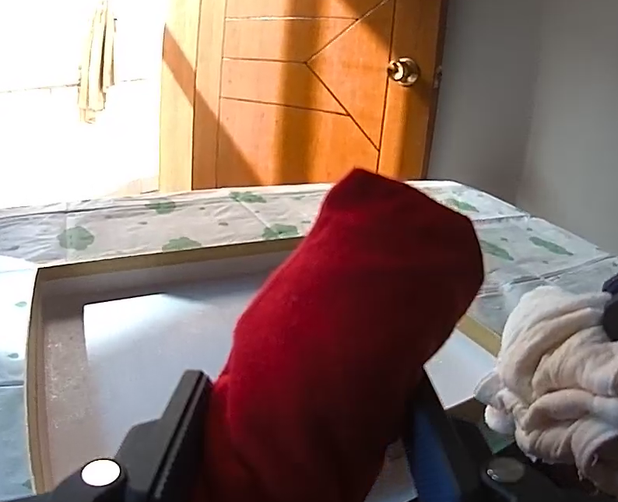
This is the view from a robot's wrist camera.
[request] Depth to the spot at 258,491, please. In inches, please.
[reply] 3.5 in
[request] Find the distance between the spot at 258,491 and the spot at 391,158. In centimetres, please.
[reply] 108.1 cm
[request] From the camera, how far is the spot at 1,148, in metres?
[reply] 2.131 m
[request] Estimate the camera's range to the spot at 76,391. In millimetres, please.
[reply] 268 mm
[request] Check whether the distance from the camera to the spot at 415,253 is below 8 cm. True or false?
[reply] False
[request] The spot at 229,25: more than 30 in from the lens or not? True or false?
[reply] True
